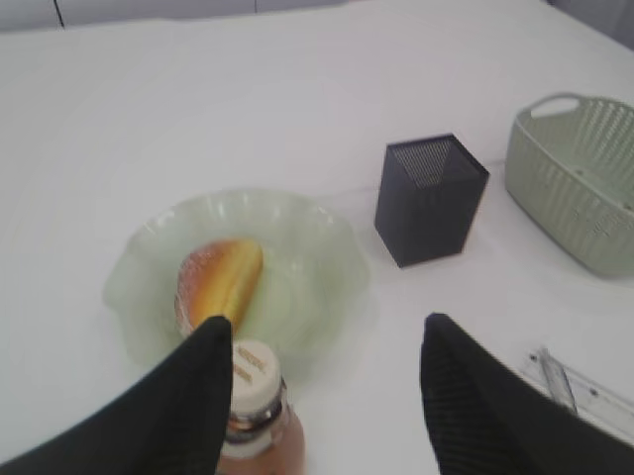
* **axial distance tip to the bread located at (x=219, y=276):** 25.9 centimetres
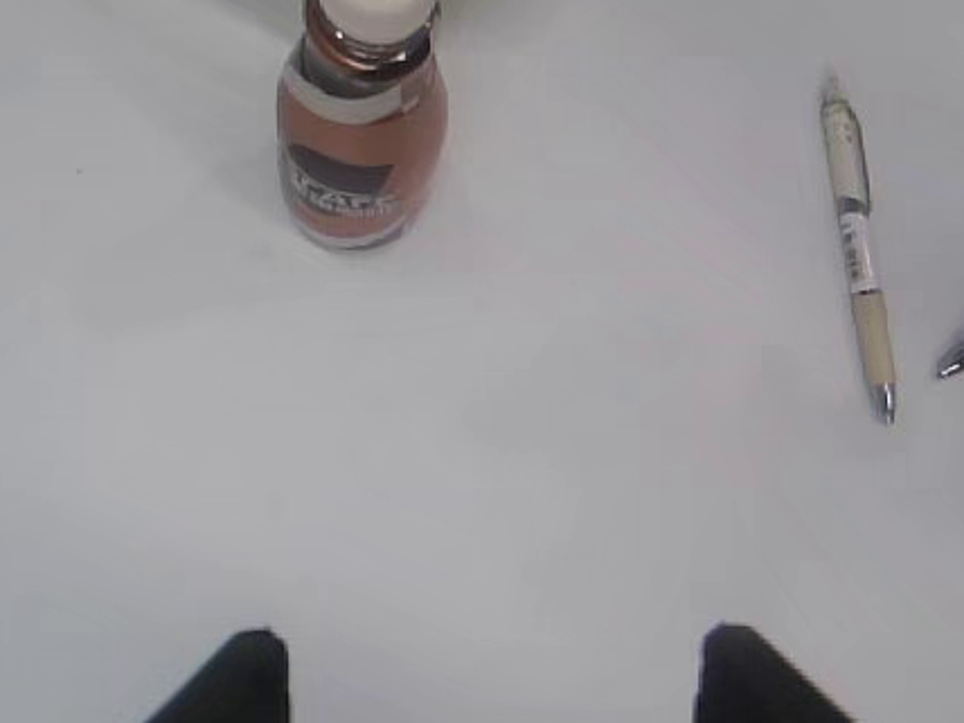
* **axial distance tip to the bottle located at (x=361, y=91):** 23.1 centimetres
